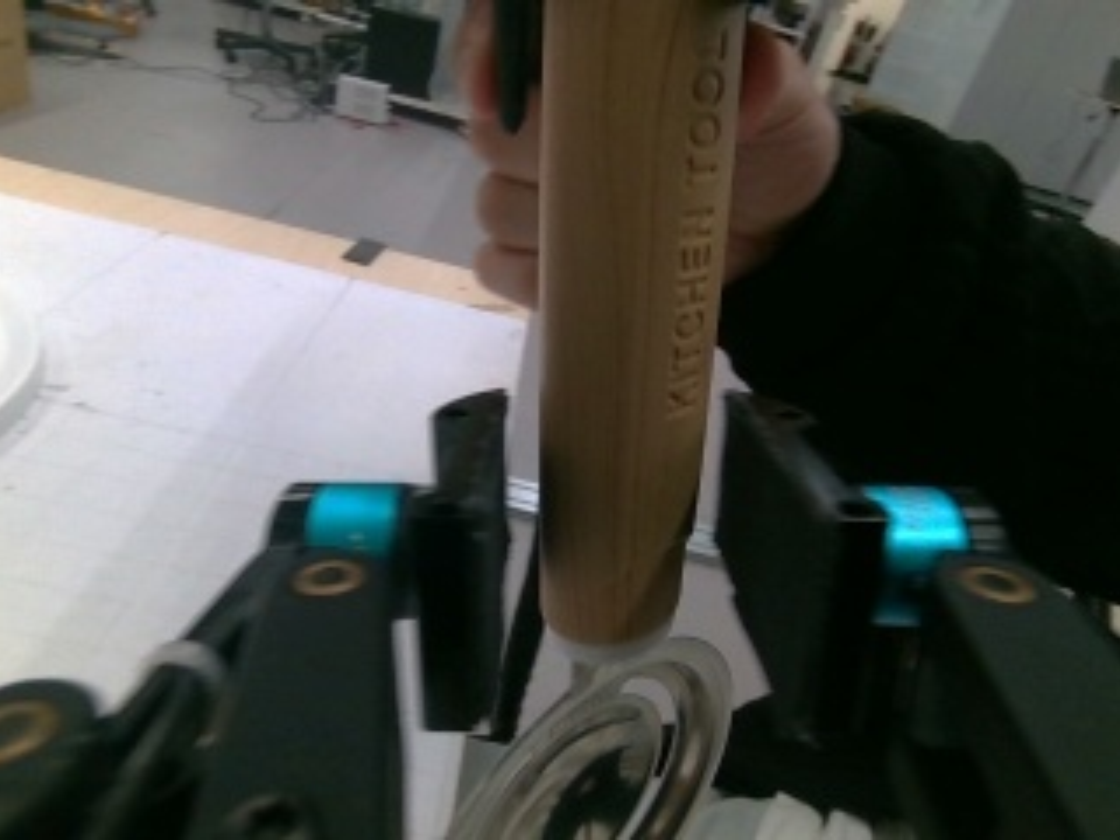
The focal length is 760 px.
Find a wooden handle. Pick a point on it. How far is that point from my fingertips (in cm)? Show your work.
Where the fingertips would meet: pixel (607, 470), depth: about 11.4 cm
Wooden handle: pixel (638, 54), depth: about 7.7 cm
Ahead = object depth - fingertip depth = 7.7 - 11.4 = -3.7 cm
Right of the fingertips: about 0.0 cm
Down from the fingertips: about -4.5 cm
Straight-line distance = sqrt(ahead^2 + right^2 + down^2) = sqrt((-3.7)^2 + 0.0^2 + (-4.5)^2) = 5.8 cm
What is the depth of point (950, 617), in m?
0.067
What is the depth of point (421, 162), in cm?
293.8
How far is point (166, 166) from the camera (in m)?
2.303
